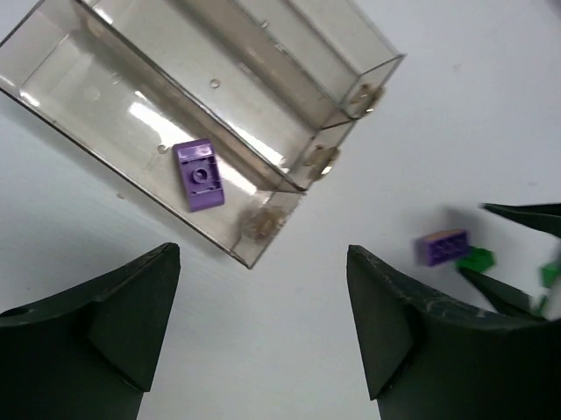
1. If the green brick @ x=479, y=260 were knocked directly away from the purple lego @ x=202, y=179, would it slide toward the right or left edge of the picture?
right
2. Once the image is turned upside down by a half-turn rotation, is the green brick @ x=479, y=260 on the left or right of the purple lego @ x=202, y=179?
left
